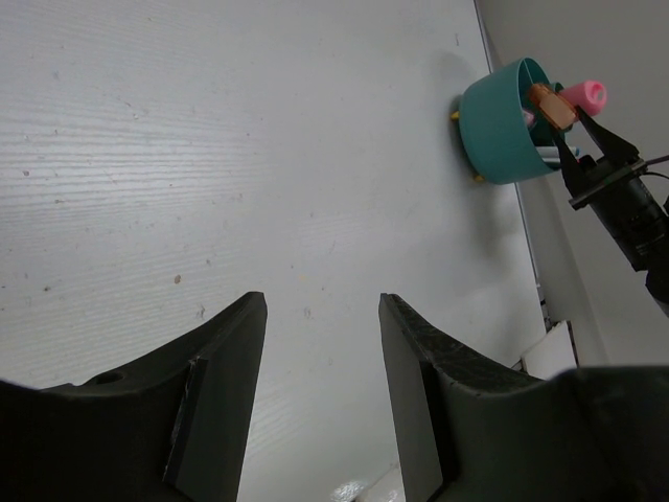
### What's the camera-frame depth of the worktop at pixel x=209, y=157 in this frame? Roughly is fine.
29 cm

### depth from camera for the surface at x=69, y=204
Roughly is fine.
23 cm

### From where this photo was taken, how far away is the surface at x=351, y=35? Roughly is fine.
42 cm

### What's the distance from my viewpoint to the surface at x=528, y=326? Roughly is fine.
61 cm

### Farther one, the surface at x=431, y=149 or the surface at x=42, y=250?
The surface at x=431, y=149

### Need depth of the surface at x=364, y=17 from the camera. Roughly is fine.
44 cm

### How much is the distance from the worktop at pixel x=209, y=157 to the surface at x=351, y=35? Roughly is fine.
23 cm

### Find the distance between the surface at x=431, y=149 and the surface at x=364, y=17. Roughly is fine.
16 cm

